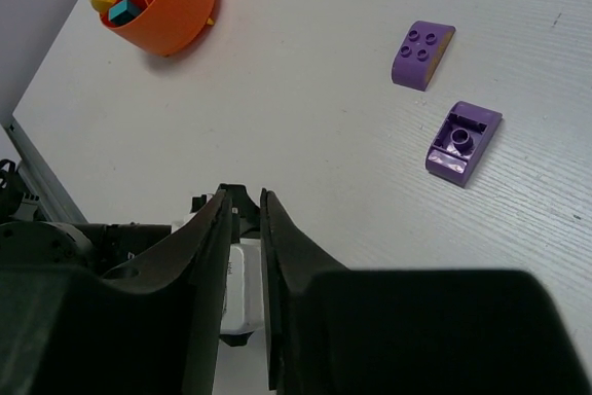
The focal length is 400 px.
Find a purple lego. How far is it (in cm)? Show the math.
Position in the image: (470, 127)
Opposite edges: (442, 176), (480, 107)
Apparent size = √((480 − 442)² + (176 − 107)²) = 79 px
Physical size ≈ 6.0 cm
Distance from the camera = focal length × physical size / apparent size = 400 × 6.0 / 79 = 30.4 cm
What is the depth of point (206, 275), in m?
0.08
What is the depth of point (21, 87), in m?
0.88
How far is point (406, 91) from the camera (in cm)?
36.6
